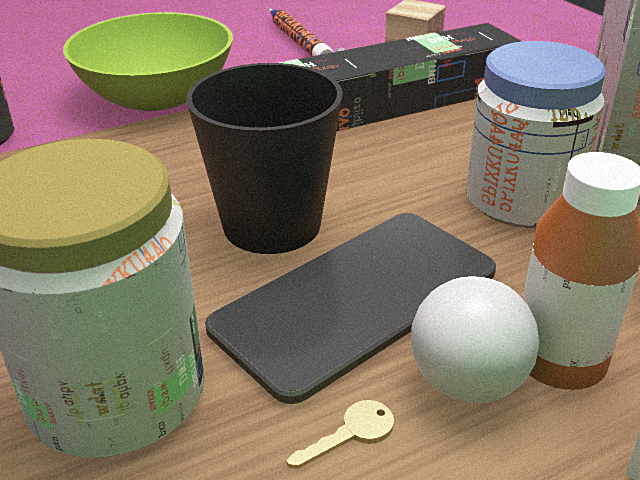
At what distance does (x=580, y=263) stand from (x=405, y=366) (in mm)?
100

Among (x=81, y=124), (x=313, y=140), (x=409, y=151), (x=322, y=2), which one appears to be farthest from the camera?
(x=322, y=2)

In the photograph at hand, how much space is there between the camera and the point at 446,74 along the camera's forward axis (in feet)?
1.907

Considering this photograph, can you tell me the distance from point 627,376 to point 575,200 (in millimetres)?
105

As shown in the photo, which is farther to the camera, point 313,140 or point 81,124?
point 81,124

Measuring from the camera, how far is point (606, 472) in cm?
31.8

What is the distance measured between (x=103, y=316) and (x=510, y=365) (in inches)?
6.54

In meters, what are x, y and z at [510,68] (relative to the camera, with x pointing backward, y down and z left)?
(-0.424, -0.096, -0.106)

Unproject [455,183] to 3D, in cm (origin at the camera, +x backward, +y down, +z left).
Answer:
(-50.5, -3.8, -9.0)

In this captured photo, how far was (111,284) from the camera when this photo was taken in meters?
0.272

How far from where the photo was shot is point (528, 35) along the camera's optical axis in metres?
0.721

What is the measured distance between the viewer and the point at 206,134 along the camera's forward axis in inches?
15.69

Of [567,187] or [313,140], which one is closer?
[567,187]

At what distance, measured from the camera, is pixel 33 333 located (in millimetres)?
280

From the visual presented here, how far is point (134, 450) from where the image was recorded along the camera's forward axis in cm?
32.2

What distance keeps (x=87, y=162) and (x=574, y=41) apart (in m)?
0.545

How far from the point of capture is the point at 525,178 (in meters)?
0.437

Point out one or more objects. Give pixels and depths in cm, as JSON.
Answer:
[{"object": "cup", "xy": [267, 162], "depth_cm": 39.6}, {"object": "jar", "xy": [531, 127], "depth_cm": 41.9}]
